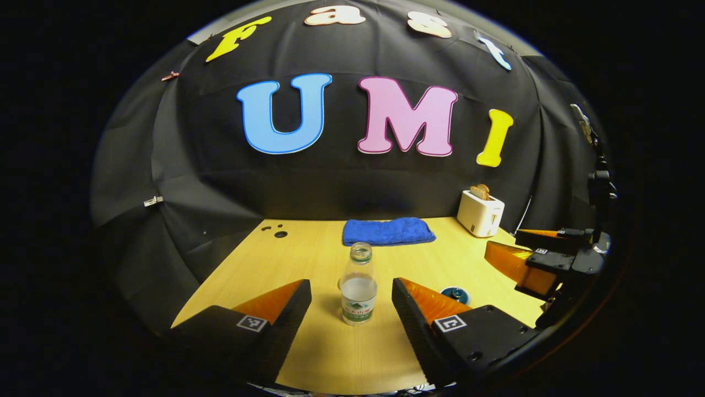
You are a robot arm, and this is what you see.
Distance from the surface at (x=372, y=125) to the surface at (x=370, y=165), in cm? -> roughly 16 centimetres
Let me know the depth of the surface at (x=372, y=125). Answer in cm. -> Roughly 53 centimetres from the viewpoint.
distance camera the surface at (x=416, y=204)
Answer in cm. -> About 71 centimetres from the camera.
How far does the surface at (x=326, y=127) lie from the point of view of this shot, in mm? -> About 527 millimetres from the camera.
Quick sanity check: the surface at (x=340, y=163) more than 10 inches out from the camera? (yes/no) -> yes
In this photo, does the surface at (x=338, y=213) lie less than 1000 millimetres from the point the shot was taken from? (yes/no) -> yes
